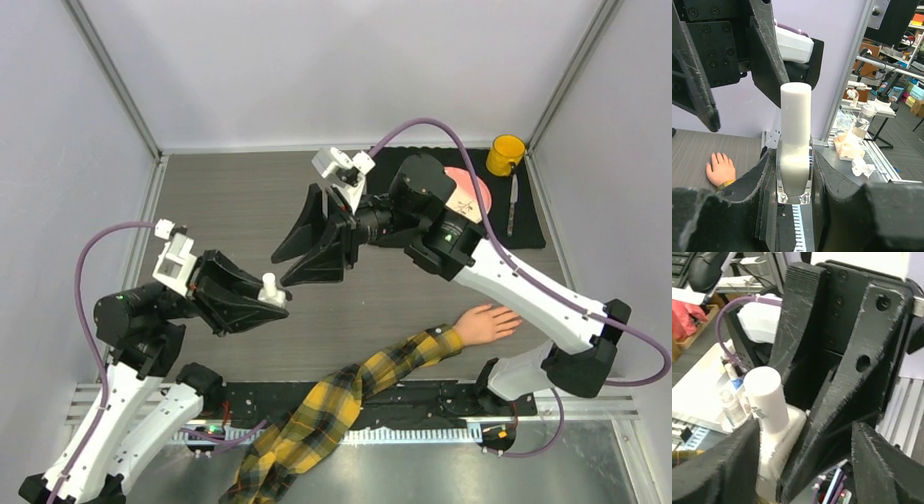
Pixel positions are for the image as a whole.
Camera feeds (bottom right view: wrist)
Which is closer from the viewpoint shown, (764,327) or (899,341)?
(899,341)

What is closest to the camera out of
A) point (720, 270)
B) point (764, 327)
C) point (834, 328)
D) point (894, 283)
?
point (894, 283)

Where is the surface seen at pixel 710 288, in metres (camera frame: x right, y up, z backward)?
(-0.148, 0.152, -0.603)

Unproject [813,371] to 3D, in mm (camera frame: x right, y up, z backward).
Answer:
(10, 4, -221)

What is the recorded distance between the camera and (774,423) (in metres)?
0.161

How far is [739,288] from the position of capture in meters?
1.335

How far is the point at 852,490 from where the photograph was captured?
2.057 ft

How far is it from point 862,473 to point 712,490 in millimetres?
55

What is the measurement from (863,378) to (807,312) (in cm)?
4.8

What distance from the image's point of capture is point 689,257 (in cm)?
65.6

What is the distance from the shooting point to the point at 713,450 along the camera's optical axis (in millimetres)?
105

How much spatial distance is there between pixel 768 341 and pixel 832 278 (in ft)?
0.994

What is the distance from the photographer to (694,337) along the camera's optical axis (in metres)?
2.859

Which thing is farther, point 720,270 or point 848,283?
point 720,270

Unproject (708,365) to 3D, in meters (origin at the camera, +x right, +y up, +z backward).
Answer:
(-0.242, 0.034, -0.961)

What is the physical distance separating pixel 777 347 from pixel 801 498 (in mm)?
497

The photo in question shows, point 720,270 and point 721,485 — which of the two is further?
point 720,270

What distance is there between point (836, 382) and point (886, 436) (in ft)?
1.774

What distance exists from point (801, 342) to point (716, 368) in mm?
781

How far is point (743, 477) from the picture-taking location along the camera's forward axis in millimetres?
113

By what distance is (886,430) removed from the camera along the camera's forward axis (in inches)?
27.41

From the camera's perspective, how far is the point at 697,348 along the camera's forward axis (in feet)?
9.017

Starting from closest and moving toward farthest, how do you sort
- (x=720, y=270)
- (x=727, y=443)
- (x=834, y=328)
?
(x=727, y=443) < (x=834, y=328) < (x=720, y=270)
